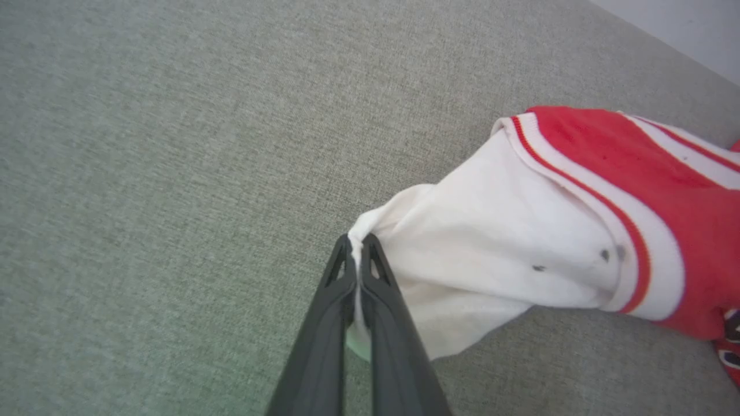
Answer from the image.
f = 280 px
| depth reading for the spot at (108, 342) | 99mm |
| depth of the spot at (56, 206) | 108mm |
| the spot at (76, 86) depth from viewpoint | 126mm |
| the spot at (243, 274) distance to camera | 109mm |
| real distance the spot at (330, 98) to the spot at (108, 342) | 133mm |
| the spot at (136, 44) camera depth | 138mm |
